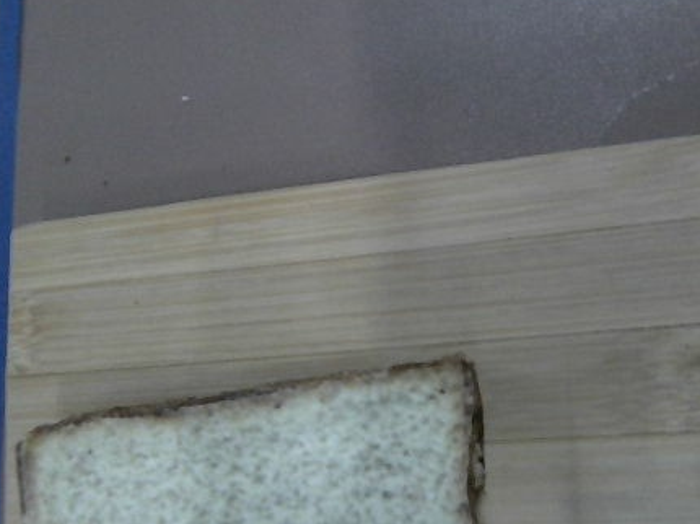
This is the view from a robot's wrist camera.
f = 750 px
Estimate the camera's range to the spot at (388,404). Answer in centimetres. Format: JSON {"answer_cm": 16.1}
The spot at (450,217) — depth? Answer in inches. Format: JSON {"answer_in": 7.0}
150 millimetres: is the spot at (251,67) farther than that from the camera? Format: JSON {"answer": true}
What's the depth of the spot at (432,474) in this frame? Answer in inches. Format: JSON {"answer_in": 6.2}
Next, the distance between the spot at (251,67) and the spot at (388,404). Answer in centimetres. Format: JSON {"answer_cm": 11.2}
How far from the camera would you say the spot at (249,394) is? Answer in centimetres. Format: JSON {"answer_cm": 17.0}
